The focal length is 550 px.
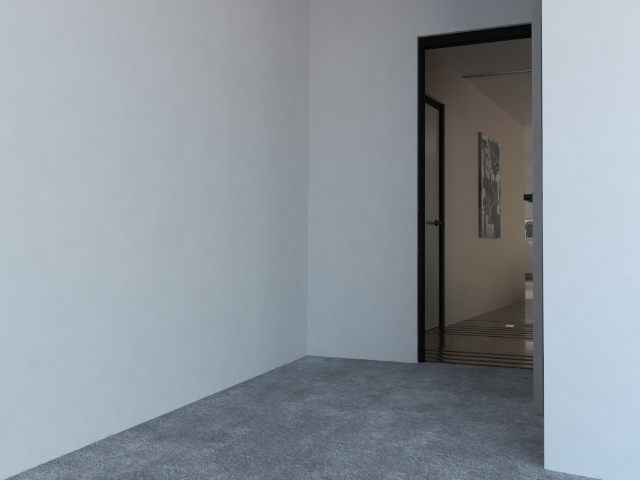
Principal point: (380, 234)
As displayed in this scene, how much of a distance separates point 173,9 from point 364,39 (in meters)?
1.47

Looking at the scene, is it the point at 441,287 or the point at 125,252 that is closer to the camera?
the point at 125,252

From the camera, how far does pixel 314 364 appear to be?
11.3 ft

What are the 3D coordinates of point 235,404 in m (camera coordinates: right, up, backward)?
(-0.67, -0.79, -2.55)

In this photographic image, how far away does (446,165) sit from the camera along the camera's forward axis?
522cm

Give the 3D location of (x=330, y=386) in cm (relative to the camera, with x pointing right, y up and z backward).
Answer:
(-26, -80, -289)

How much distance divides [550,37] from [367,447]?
5.15ft

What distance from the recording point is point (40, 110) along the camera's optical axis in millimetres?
1845

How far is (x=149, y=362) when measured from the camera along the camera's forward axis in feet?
7.60

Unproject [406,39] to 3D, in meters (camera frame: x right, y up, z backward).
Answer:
(0.17, 1.26, -3.56)

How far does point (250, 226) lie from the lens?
10.0 feet

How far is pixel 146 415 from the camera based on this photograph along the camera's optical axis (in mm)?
2298

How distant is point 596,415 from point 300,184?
2.44 metres

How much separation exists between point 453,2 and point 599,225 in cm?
225

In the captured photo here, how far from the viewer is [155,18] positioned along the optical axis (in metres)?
2.37

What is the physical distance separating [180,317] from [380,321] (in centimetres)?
142

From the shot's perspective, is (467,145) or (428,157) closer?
(428,157)

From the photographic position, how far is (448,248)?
17.2 ft

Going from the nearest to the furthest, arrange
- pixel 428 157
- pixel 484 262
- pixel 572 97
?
pixel 572 97 < pixel 428 157 < pixel 484 262

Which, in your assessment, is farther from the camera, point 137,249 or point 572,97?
point 137,249

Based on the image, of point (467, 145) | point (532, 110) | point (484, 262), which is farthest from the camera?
point (484, 262)

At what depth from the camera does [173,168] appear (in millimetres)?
2465

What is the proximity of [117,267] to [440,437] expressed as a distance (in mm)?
1419
